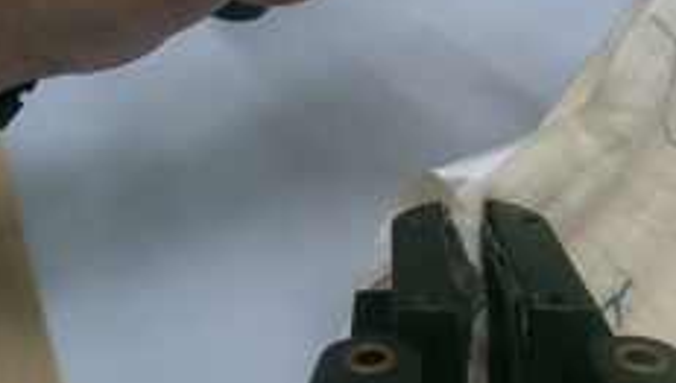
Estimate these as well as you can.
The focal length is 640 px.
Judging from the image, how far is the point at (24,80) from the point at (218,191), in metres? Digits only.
0.066
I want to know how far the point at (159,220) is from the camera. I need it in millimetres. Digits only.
225
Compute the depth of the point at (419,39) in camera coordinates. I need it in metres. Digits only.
0.243
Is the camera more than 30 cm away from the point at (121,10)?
Nope
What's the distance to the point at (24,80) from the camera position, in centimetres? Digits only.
18.8
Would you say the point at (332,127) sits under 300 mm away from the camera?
Yep
